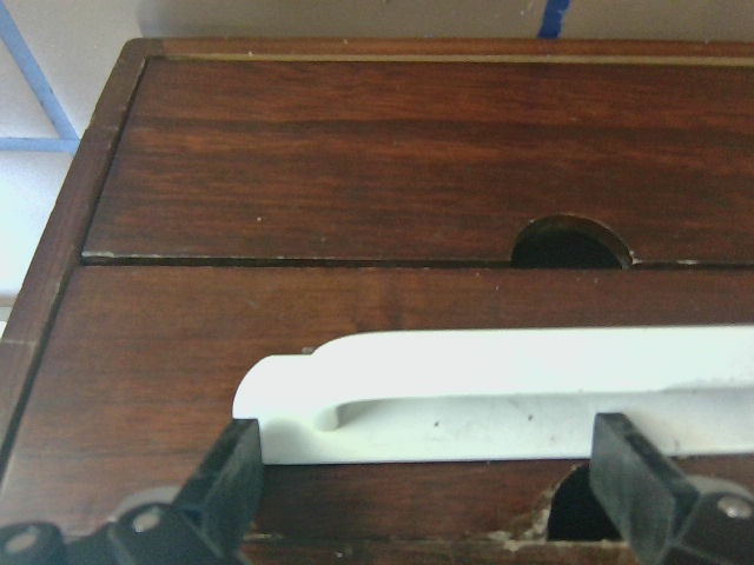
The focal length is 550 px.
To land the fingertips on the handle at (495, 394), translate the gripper 1.5 cm right, 1.8 cm up and 2.6 cm back.
